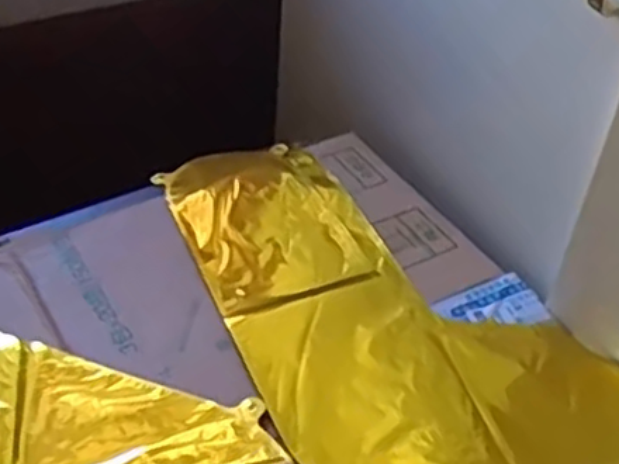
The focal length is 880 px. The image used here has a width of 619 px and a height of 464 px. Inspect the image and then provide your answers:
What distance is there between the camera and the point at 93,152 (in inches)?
44.67

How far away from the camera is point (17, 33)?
3.241ft

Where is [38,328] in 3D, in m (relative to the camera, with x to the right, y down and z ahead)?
(-0.194, 0.069, 0.633)

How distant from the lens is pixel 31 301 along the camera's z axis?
0.641 meters

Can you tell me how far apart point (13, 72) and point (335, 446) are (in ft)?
2.176

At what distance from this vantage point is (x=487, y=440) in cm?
56.8

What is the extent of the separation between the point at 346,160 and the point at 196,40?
0.366 meters

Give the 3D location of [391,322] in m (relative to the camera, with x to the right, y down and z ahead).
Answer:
(0.060, 0.066, 0.635)

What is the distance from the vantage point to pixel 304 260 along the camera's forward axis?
0.683 metres

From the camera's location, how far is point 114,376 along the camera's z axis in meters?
0.575

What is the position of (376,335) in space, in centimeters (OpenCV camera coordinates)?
(4.8, 7.3, 62.4)

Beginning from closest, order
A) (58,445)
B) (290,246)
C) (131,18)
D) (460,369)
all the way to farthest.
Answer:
(58,445) < (460,369) < (290,246) < (131,18)

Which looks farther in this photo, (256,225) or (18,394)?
(256,225)

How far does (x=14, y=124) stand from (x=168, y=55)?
0.208 meters

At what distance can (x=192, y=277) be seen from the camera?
65.7 centimetres

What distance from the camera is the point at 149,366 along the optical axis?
60.5 cm

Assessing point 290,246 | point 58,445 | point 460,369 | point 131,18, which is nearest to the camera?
point 58,445

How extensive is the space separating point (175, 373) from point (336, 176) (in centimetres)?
26.0

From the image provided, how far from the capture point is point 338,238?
696 millimetres

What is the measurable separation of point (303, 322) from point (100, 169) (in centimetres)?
60.8

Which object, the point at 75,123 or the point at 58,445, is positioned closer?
the point at 58,445

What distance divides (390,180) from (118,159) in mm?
500

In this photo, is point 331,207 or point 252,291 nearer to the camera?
point 252,291
